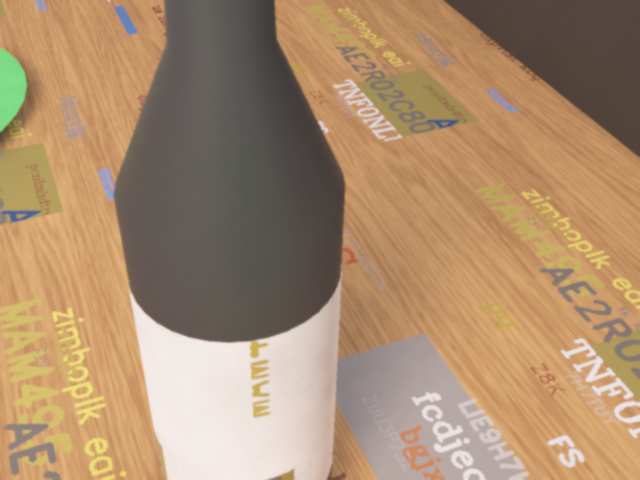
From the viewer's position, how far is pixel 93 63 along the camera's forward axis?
2.359ft

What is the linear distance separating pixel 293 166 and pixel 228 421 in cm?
10.2

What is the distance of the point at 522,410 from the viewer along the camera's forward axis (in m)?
0.436

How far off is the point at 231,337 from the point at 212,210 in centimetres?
4.7

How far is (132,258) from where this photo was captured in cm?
26.3

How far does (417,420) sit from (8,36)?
546 millimetres

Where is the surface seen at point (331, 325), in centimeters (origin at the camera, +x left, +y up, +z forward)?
(-0.4, -3.0, 29.3)

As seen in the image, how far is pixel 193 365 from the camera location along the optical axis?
0.276 m

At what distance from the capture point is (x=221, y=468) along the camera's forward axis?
0.311 metres

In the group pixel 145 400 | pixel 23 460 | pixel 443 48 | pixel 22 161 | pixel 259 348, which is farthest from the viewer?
pixel 443 48

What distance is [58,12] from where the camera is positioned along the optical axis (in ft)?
2.612

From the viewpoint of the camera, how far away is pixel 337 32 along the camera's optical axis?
30.51 inches

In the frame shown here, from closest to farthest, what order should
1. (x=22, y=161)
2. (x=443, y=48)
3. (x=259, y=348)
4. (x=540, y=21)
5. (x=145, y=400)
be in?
(x=259, y=348) < (x=145, y=400) < (x=22, y=161) < (x=540, y=21) < (x=443, y=48)

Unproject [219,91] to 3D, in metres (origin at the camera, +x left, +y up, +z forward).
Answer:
(0.028, 0.041, 0.229)

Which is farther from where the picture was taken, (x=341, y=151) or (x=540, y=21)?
(x=540, y=21)

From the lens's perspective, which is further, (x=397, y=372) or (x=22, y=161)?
(x=22, y=161)

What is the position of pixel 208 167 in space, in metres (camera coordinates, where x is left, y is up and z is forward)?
(0.032, 0.021, 0.235)

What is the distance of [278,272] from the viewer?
9.91 inches

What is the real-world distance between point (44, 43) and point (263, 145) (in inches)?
22.85

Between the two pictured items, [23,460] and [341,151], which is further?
[341,151]

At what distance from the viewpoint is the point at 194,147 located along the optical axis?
0.234 m

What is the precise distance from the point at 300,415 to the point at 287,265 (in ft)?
0.252

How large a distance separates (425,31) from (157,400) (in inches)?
22.17
